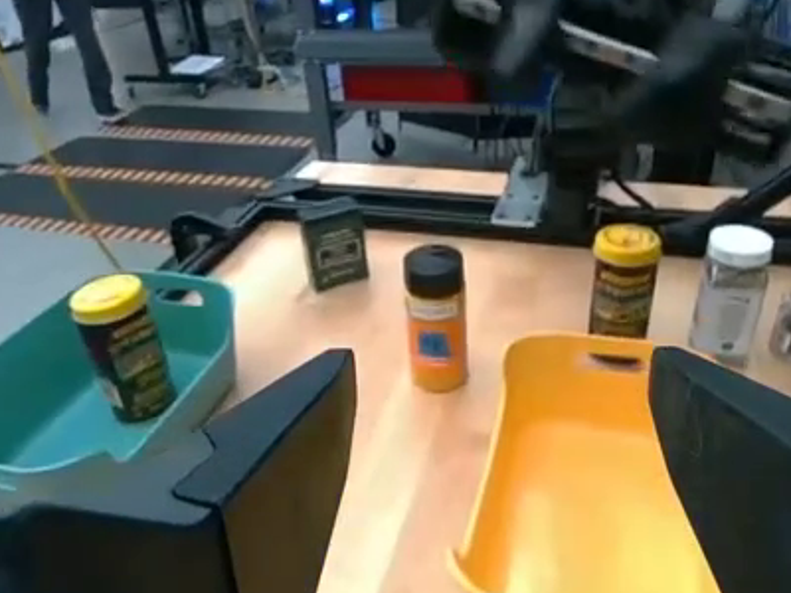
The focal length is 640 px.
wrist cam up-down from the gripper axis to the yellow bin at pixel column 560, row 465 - 8.7 inches down
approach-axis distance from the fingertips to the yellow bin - 10.8 inches
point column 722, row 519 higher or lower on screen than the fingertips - Lower
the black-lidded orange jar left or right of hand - Left
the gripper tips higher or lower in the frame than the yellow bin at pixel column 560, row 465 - Higher
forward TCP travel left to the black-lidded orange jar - 13.6 inches
